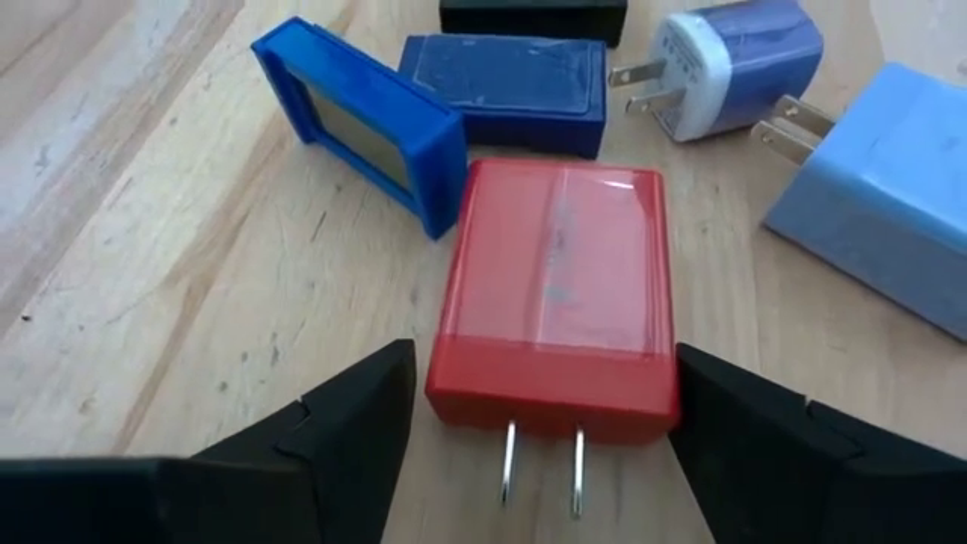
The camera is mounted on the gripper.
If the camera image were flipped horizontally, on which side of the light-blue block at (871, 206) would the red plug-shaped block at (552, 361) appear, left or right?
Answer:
right
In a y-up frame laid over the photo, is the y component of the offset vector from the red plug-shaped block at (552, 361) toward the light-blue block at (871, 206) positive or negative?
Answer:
positive
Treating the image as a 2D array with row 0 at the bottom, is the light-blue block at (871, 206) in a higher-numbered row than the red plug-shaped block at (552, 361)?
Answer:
yes
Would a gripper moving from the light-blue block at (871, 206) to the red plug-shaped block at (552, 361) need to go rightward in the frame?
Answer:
no
